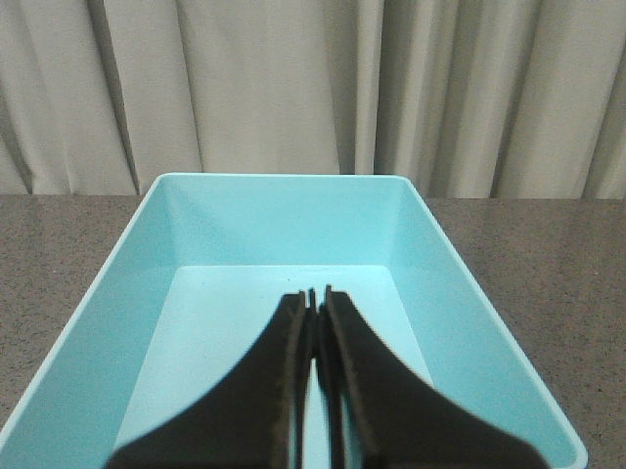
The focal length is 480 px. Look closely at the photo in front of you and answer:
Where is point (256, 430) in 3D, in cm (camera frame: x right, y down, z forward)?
(-0.7, 2.8, 6.2)

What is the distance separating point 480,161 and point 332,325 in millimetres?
618

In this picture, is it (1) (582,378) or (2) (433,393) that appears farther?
(1) (582,378)

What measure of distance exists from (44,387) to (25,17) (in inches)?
18.84

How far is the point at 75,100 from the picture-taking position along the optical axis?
583 millimetres

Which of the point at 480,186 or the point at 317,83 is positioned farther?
the point at 480,186

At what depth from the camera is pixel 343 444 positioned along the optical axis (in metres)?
0.081

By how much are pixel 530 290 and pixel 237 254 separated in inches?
11.76

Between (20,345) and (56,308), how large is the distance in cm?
4.9

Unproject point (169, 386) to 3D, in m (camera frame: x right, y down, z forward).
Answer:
(-0.105, 0.127, 0.352)

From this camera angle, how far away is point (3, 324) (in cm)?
41.0

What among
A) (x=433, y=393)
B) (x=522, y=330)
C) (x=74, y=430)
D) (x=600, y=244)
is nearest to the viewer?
(x=433, y=393)

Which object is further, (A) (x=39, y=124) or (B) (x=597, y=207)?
(B) (x=597, y=207)

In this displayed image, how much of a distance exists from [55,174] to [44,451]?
49.7cm

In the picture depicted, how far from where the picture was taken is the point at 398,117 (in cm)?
65.2

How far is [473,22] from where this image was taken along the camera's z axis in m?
0.611

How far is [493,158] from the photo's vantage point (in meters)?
0.677

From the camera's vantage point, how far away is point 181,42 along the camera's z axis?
1.881ft

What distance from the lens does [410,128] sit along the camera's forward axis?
64.7cm

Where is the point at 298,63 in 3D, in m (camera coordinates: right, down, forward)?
(-0.018, -0.182, 0.584)

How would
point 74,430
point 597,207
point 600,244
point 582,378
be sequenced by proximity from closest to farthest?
1. point 74,430
2. point 582,378
3. point 600,244
4. point 597,207

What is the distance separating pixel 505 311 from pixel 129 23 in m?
0.501

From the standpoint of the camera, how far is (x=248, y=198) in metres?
0.466
